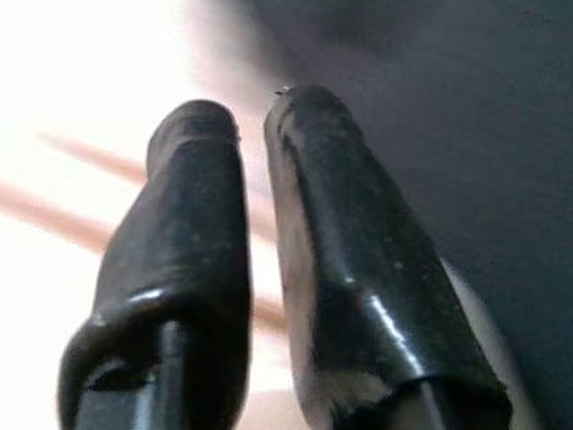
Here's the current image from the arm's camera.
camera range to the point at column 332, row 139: 2.8 inches
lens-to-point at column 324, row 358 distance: 2.6 inches
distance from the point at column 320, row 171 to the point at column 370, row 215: 0.4 inches
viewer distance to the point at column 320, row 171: 2.6 inches
